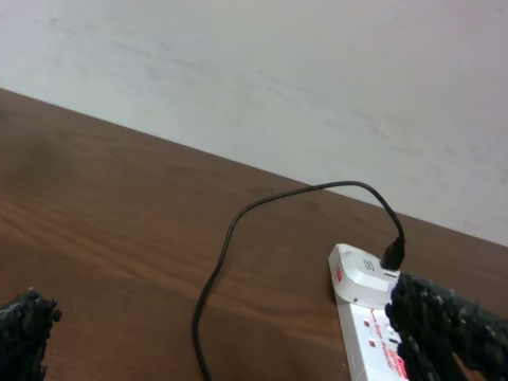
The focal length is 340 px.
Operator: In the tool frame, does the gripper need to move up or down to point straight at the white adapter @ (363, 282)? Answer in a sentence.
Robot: For pointing at the white adapter @ (363, 282), the required vertical shift in the gripper's frame is down.
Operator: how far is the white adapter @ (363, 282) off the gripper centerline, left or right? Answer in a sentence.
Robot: The off-center distance of the white adapter @ (363, 282) from the gripper centerline is 0.142 metres to the right.
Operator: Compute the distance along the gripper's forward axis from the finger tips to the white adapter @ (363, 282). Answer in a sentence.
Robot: Projected onto the approach axis, the distance from the fingertips to the white adapter @ (363, 282) comes to 0.182 metres.
